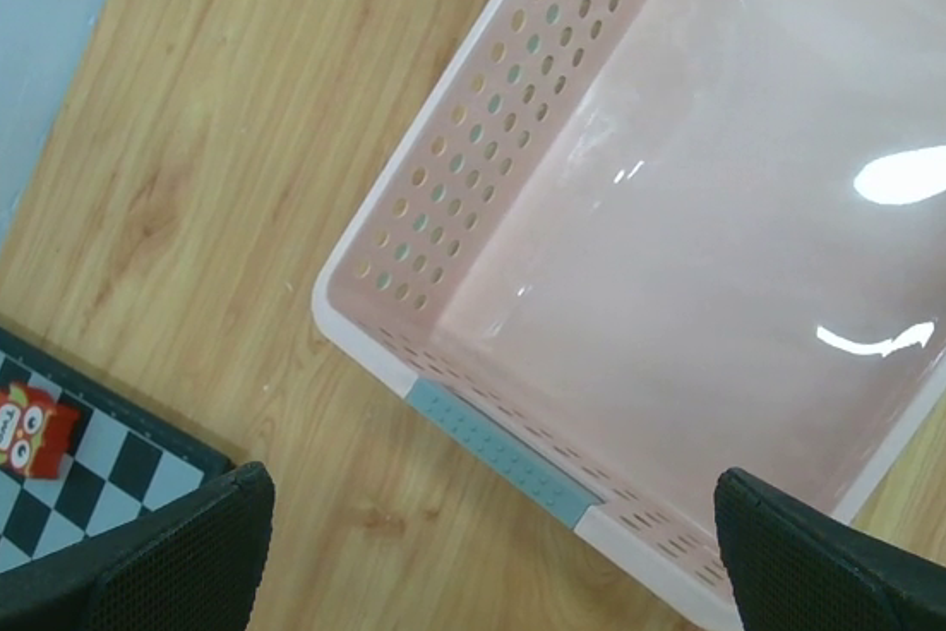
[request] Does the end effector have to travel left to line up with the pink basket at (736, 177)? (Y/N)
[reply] N
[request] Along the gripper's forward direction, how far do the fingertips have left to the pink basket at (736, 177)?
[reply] Roughly 229 mm.
